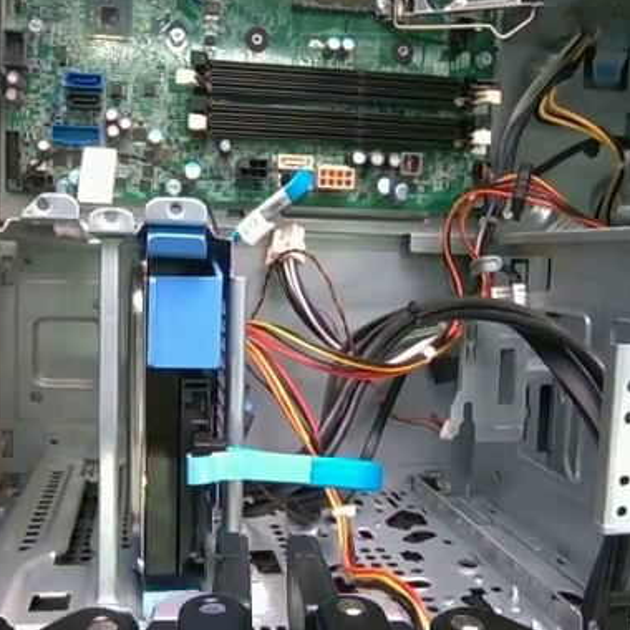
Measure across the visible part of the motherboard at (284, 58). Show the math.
Physical size ~ 24.7 cm
Opposite edges: (2, 58), (494, 58)
Size in the image = 494 - 2 = 492 px
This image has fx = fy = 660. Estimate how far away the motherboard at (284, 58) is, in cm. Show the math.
Distance = focal length * physical size / size in the image = 660 * 24.7 / 492 = 33.1 cm
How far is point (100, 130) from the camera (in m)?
0.316
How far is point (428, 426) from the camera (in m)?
0.365
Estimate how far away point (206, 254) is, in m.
0.195
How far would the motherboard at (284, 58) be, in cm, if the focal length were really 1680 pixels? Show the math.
Distance = focal length * physical size / size in the image = 1680 * 24.7 / 492 = 84.3 cm
